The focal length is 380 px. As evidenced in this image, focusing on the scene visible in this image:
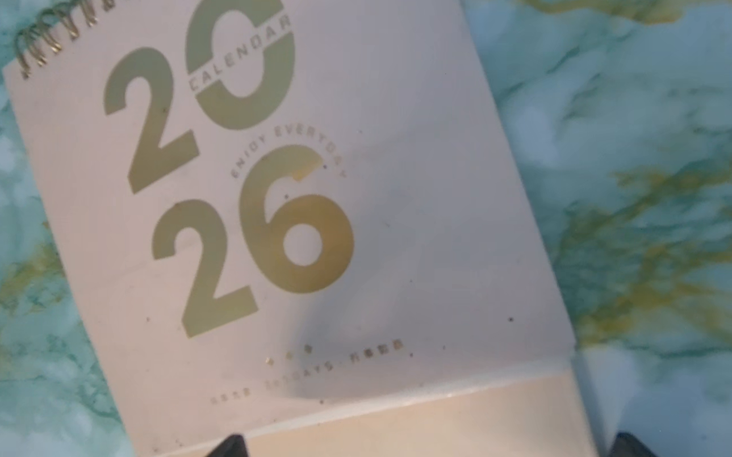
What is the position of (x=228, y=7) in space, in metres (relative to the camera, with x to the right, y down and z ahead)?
(-0.037, -0.058, 0.114)

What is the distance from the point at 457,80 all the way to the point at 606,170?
4.1 cm

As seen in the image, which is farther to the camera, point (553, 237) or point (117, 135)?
point (117, 135)

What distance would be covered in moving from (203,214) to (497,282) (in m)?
0.089

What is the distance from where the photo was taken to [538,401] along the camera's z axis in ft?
0.299

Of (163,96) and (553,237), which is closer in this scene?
(553,237)

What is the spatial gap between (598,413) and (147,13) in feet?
0.553

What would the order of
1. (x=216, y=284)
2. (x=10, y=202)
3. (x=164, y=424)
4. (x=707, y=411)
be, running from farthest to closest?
1. (x=10, y=202)
2. (x=164, y=424)
3. (x=216, y=284)
4. (x=707, y=411)

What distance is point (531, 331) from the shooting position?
90 millimetres

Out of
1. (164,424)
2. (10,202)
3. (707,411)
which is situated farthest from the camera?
(10,202)

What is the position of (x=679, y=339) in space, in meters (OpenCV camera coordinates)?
(0.074, 0.025, 0.080)

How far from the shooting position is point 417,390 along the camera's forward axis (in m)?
0.102

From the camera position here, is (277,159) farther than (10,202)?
No

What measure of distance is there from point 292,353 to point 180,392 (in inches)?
1.98

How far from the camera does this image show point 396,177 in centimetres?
9.8

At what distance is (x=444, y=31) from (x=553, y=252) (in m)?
0.058

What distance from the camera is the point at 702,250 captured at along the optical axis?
0.253 feet

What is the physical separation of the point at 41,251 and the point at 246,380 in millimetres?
107

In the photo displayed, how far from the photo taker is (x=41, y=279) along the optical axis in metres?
0.172

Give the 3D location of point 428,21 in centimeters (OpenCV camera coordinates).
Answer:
(1.6, -4.7, 9.3)

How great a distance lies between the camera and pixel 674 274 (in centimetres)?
8.0

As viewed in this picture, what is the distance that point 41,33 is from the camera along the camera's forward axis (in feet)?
0.514

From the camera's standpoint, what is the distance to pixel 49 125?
156 mm
